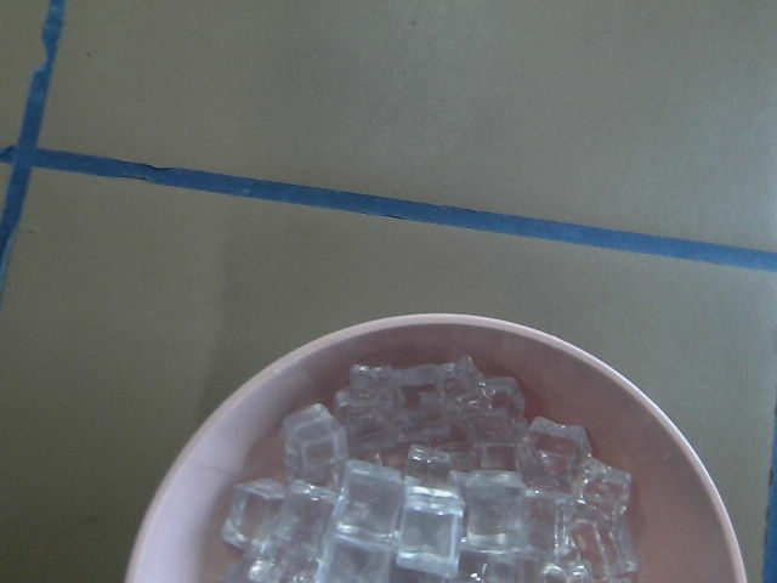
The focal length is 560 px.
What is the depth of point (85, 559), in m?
0.270
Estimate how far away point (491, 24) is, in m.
0.302
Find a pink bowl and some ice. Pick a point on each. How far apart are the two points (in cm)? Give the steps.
Pink bowl: at (681, 525), depth ≈ 20.4 cm
Ice: at (430, 527), depth ≈ 21.6 cm
Difference across the image ≈ 9.1 cm
Depth difference = 21.6 − 20.4 = 1.2 cm
Total distance = √(difference across the image² + depth difference²) = √(9.1² + 1.2²) = 9.2 cm
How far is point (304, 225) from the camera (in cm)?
28.9
